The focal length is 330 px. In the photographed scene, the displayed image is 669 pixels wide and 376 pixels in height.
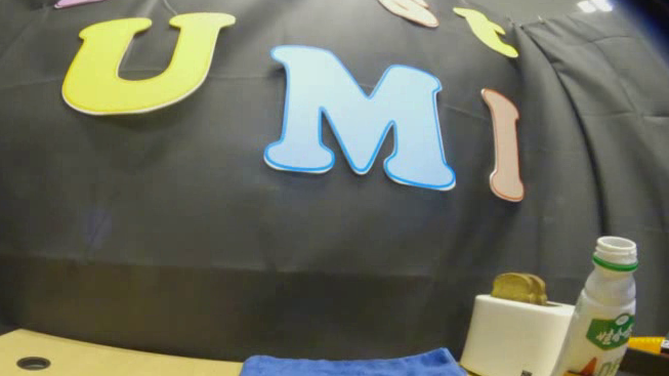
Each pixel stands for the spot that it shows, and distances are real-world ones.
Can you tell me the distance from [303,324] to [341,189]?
28.8 centimetres

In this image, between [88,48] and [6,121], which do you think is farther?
[88,48]

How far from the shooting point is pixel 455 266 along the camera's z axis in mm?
650

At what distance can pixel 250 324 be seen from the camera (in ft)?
1.711

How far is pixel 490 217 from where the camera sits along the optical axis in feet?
2.298

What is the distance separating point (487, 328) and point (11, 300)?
0.979m

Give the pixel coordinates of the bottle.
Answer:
(596,339)

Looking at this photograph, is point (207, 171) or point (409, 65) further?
point (409, 65)

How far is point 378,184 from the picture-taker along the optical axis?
0.635 metres

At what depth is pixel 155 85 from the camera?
21.87 inches

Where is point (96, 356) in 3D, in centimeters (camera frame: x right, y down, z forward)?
(-39.9, 31.1, 38.5)

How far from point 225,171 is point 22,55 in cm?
64.1

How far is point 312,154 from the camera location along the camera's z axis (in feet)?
2.017

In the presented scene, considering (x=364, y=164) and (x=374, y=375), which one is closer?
(x=374, y=375)

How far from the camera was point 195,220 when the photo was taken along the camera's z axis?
1.752 feet

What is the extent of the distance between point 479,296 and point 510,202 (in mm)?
280

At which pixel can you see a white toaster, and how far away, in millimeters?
(514, 344), 467 millimeters

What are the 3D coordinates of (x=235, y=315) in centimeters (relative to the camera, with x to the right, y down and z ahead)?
(-17.0, 25.0, 51.8)

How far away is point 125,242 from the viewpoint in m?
0.492
